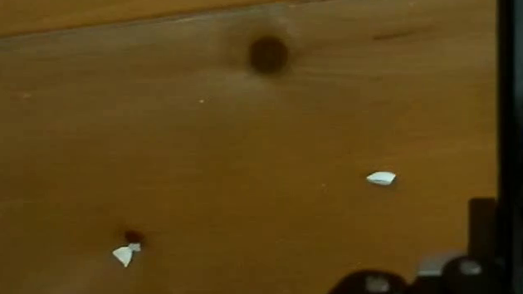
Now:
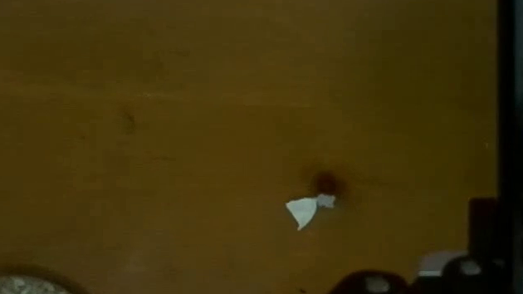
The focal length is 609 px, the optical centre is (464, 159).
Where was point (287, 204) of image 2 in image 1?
[113, 252]
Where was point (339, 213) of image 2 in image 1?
[145, 254]
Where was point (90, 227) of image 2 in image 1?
[7, 282]
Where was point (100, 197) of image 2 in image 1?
[8, 263]
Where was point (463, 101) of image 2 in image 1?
[194, 177]
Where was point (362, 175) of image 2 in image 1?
[151, 229]
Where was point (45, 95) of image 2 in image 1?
out of view
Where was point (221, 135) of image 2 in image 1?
[63, 218]
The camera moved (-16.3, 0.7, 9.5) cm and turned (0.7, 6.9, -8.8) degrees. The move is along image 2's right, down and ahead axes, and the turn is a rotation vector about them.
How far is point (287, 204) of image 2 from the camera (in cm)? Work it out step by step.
In image 1: (113, 252)
Lens distortion: small
Corrected for the turn = (113, 252) rotated by (-0.7, -6.9, 8.8) degrees = (-5, 202)
Disparity in x = -5 - 287 = -292 px
Pixels from centre = -5 - 464 = -469 px
Depth = (focal length · move right - pixels from centre · move ahead) / disparity = (609 · (-16.3) - (-469) · 9.5) / (-292) = (-9926.7 - (-4455.5)) / (-292) = -5471.2 / (-292) = 18.7 cm
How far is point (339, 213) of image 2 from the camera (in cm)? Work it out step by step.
In image 1: (145, 254)
Lens distortion: small
Corrected for the turn = (145, 254) rotated by (-0.7, -6.9, 8.8) degrees = (32, 209)
Disparity in x = 32 - 339 = -307 px
Pixels from centre = 32 - 464 = -432 px
Depth = (focal length · move right - pixels from centre · move ahead) / disparity = (609 · (-16.3) - (-432) · 9.5) / (-307) = (-9926.7 - (-4104)) / (-307) = -5822.7 / (-307) = 19.0 cm
